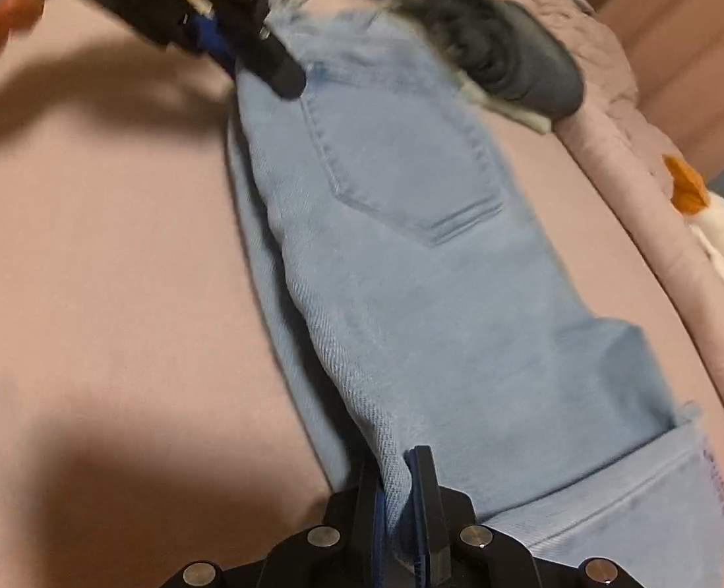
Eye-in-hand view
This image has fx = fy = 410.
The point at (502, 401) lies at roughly 6.5 inches from the camera.
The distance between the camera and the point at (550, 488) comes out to 5.9 inches.
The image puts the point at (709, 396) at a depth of 16.0 inches.
